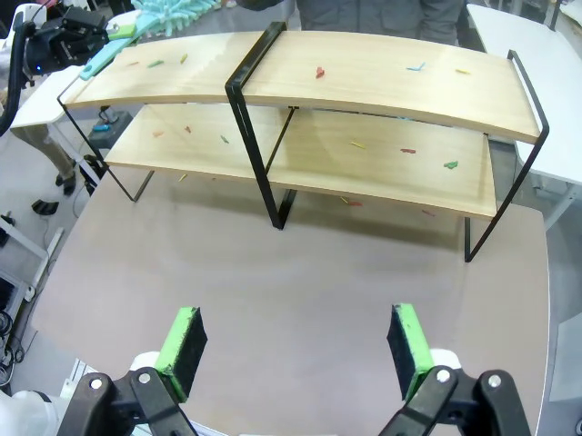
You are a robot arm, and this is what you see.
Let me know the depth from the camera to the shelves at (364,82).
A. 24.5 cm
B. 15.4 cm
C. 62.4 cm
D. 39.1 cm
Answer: D.
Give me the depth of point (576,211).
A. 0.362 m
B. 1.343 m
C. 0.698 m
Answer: B.
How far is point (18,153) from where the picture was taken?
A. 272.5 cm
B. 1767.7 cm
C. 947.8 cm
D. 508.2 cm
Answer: A.
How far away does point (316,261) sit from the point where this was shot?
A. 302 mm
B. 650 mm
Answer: B.
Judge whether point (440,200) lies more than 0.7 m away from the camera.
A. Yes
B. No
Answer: B.
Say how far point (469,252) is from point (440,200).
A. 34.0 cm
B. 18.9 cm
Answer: B.
